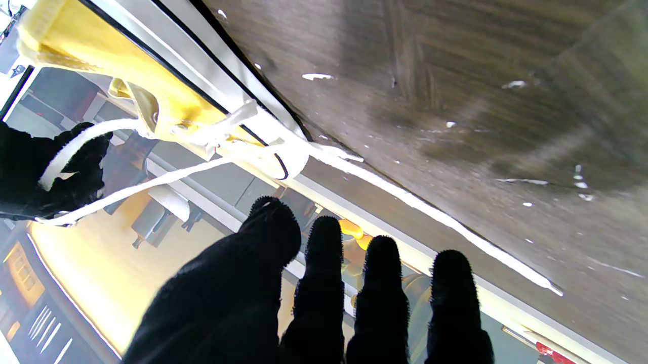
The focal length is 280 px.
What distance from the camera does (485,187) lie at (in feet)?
0.503

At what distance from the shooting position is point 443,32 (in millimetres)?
75

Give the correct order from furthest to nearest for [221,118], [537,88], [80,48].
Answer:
[221,118] → [80,48] → [537,88]

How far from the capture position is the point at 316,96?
17.2cm

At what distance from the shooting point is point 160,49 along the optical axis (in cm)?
14.3

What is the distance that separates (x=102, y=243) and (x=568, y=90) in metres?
0.843

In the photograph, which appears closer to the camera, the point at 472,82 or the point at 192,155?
the point at 472,82

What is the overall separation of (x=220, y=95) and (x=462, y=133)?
141 mm

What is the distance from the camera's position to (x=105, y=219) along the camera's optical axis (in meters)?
0.682

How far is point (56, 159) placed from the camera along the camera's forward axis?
23.8 cm

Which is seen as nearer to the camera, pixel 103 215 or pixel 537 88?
pixel 537 88

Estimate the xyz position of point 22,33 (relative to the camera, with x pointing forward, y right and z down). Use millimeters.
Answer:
(118, -128, -72)

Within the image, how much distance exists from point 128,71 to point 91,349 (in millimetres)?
726

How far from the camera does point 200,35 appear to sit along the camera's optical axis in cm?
15.2

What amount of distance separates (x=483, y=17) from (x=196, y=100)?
165 mm

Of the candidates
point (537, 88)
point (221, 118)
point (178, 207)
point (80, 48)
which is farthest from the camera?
point (178, 207)

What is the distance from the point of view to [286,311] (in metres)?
0.528

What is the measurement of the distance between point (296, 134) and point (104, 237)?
0.677m

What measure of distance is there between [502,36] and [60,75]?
50.59 inches

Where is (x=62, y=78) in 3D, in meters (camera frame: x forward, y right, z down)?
(0.906, -0.837, -0.394)

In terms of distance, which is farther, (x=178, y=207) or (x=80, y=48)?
(x=178, y=207)

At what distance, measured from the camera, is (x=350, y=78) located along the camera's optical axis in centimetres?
12.7

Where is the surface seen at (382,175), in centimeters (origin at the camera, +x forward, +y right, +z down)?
(25.7, 6.4, -1.9)
